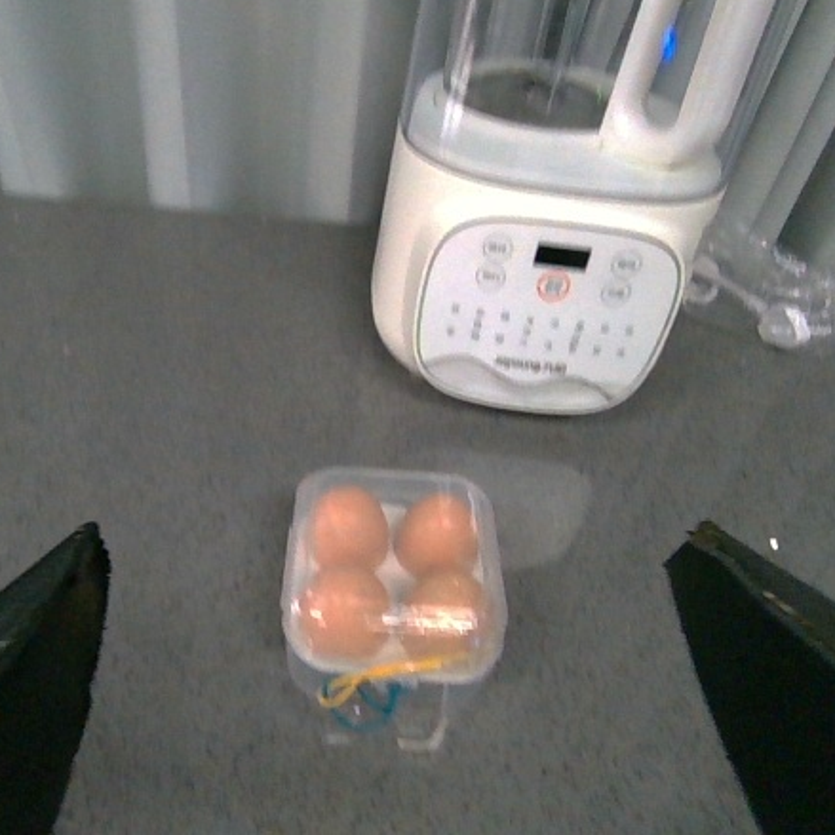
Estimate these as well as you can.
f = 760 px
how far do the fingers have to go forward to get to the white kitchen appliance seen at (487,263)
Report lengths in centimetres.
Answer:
Estimated 35.6 centimetres.
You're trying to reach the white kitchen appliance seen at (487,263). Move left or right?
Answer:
That's right.
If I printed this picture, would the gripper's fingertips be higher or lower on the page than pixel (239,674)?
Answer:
In the picture, the gripper's fingertips appear higher than pixel (239,674).
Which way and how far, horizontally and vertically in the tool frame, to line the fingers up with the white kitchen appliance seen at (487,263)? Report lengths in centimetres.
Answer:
Move 9.2 centimetres to the right and 9.3 centimetres down.
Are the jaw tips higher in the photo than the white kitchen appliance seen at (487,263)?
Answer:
No.
